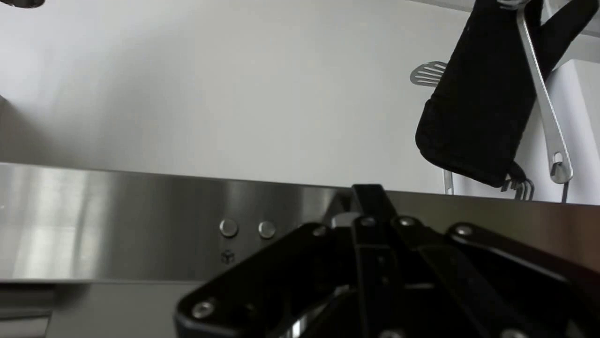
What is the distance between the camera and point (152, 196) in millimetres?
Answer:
Approximately 162 millimetres.
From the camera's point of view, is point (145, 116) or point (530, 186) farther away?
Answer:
That's point (145, 116).
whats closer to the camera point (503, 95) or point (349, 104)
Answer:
Point (503, 95) is the nearer one.
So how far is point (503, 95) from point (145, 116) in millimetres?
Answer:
Around 617 millimetres.
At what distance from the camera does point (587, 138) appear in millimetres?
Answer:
About 461 millimetres from the camera.
